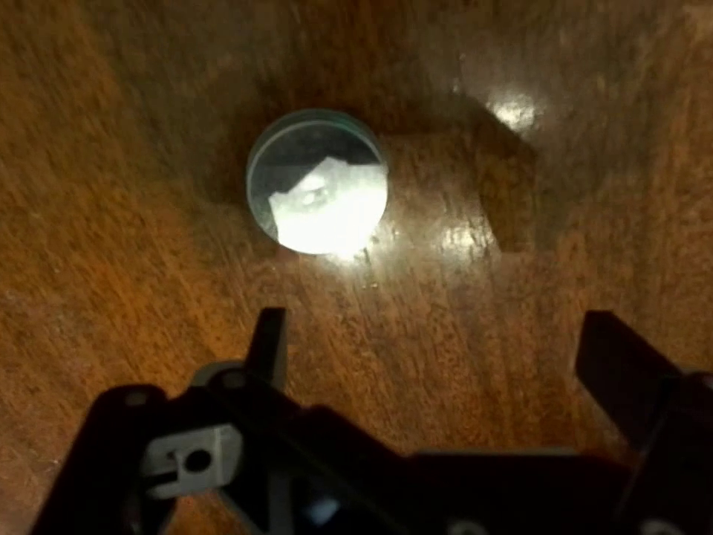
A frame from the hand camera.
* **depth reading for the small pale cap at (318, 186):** 155 mm.
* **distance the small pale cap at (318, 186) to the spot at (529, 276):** 86 mm.
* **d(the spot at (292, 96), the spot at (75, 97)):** 62 mm.
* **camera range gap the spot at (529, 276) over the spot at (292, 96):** 37 mm.
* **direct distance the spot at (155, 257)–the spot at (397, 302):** 85 mm.
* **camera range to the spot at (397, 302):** 196 mm.
